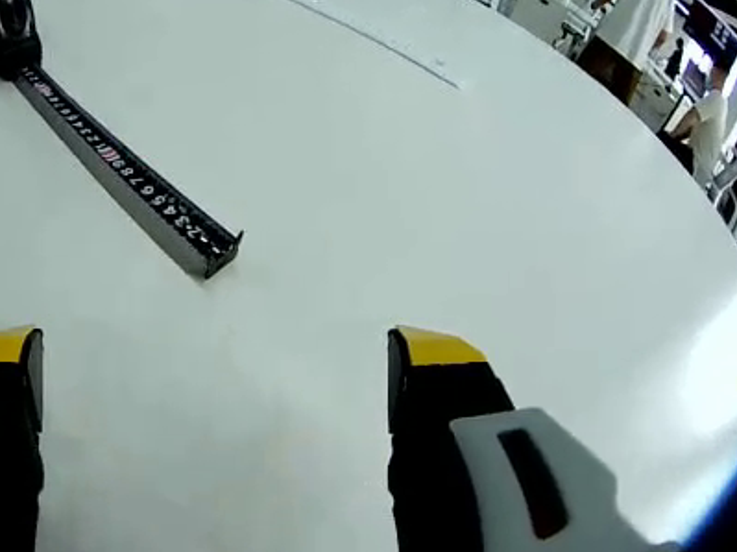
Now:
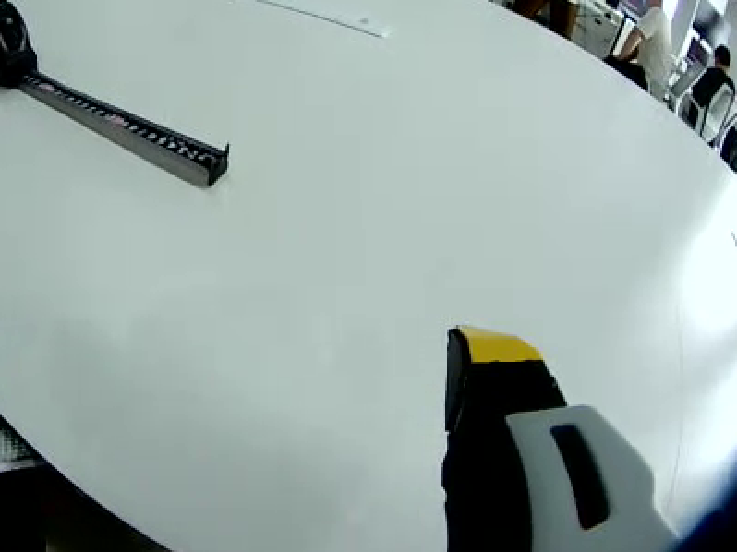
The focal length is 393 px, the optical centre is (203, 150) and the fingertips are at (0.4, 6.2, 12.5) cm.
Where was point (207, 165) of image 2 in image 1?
[207, 253]
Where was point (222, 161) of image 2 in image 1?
[229, 250]
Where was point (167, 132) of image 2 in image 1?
[168, 189]
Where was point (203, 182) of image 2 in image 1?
[199, 272]
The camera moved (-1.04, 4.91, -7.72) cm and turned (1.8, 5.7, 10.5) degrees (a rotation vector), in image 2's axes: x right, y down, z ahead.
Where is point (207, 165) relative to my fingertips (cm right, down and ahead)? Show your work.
Match in image 1: (207, 253)
Lens distortion: small
Corrected for the turn = (207, 253) rotated by (-1.8, -5.7, -10.5) degrees = (188, 268)
Parallax in y = 268 - 165 = 103 px
Pixels from centre = 268 - 150 = 118 px
Depth = (focal length * move down - pixels from centre * move ahead) / parallax = (393 * 4.91 - 118 * (-7.72)) / 103 = (1929.63 - (-910.96)) / 103 = 2840.59 / 103 = 27.6 cm
Right of the camera = (x - centre x) * depth / focal length = (207 - 203) * 27.6 / 393 = 0.3 cm
Down from the camera = (y - centre y) * depth / focal length = (165 - 150) * 27.6 / 393 = 1.1 cm
From the fingertips = (right, down, depth) - fingertips = (0.3, 1.1, 27.6) - (0.4, 6.2, 12.5) = (-0.1, -5.1, 15.1) cm
Would closing now pinch that exact spot? no
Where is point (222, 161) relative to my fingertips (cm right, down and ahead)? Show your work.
Match in image 1: (229, 250)
Lens distortion: small
Corrected for the turn = (229, 250) rotated by (-1.8, -5.7, -10.5) degrees = (209, 260)
Parallax in y = 260 - 161 = 99 px
Pixels from centre = 260 - 150 = 110 px
Depth = (focal length * move down - pixels from centre * move ahead) / parallax = (393 * 4.91 - 110 * (-7.72)) / 99 = (1929.63 - (-849.2)) / 99 = 2778.83 / 99 = 28.1 cm
Right of the camera = (x - centre x) * depth / focal length = (222 - 203) * 28.1 / 393 = 1.4 cm
Down from the camera = (y - centre y) * depth / focal length = (161 - 150) * 28.1 / 393 = 0.8 cm
From the fingertips = (right, down, depth) - fingertips = (1.4, 0.8, 28.1) - (0.4, 6.2, 12.5) = (1.0, -5.4, 15.6) cm
Would closing now pinch that exact spot? no
